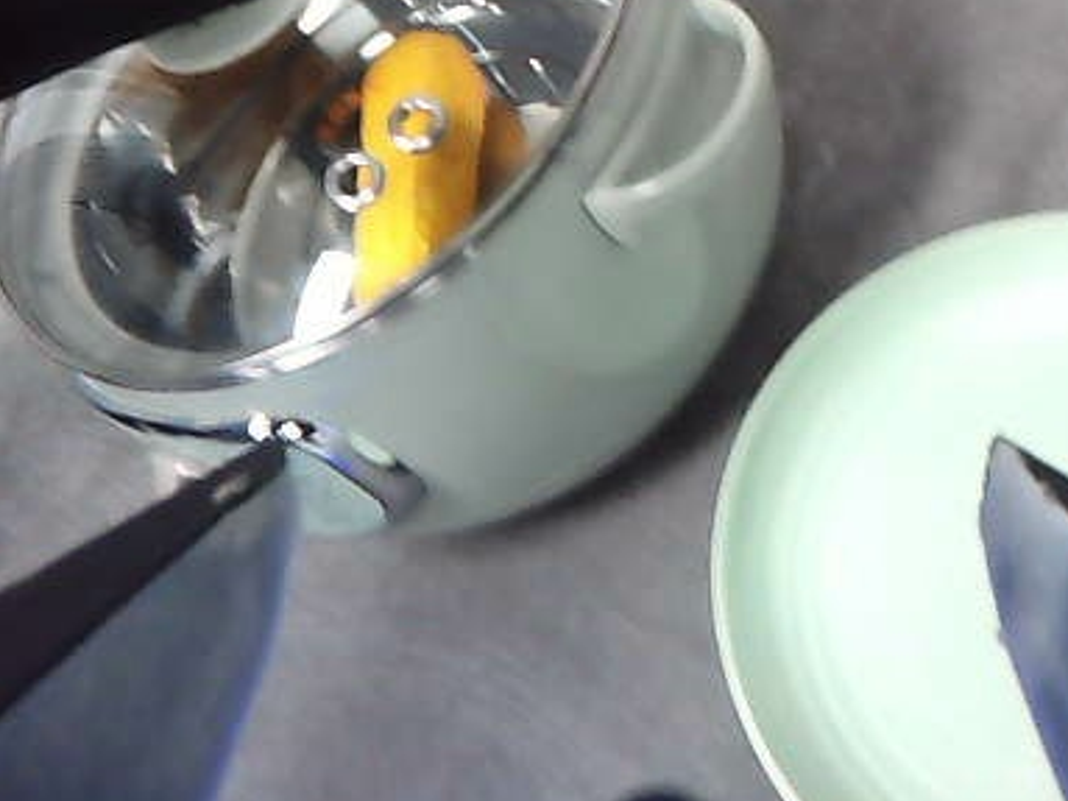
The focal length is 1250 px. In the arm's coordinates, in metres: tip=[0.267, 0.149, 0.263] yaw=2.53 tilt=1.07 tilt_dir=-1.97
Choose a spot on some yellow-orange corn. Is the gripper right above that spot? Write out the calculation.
Yellow-orange corn: pixel (416, 154)
Spot straight below the gripper: below the picture
Gap right in the picture ≈ -0.141 m
Gap up in the picture ≈ 0.217 m
Picture right, in the arm's axes = (cos(yaw), sin(yaw)) = (cos(2.53), sin(2.53)) = (-0.819, 0.574)
Picture up, in the arm's axes = (-sin(yaw), cos(yaw)) = (-0.574, -0.819)
Move = gap right × picture right + gap up × picture up = -0.141 × (-0.819, 0.574) + 0.217 × (-0.574, -0.819) = (-0.009, -0.259) m
Target = tip + move = (0.267, 0.149) + (-0.009, -0.259) = (0.258, -0.110) m
Distance to move = √((-0.009)² + (-0.259)²) = 0.259 m
Lined up (within 0.02 m)? 0.259 ≥ 0.02, so no
